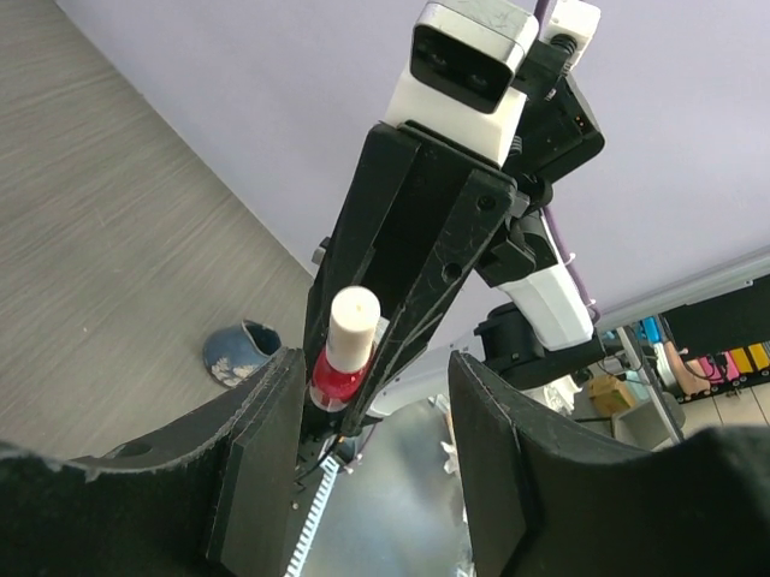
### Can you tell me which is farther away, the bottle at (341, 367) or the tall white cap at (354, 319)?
bottle

